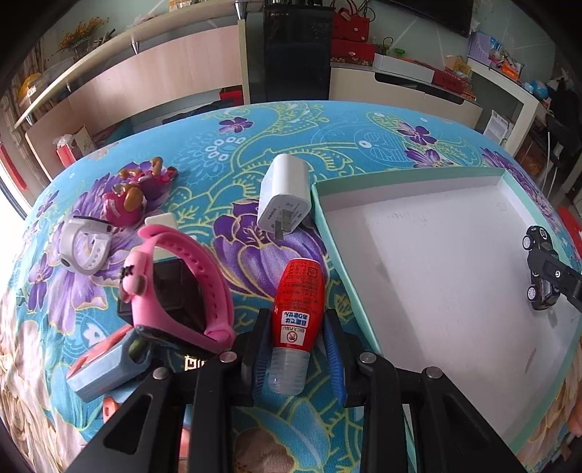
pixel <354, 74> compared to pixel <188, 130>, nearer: pixel <188, 130>
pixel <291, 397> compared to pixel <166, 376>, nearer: pixel <166, 376>
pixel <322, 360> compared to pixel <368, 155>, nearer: pixel <322, 360>
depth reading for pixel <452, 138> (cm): 25.9
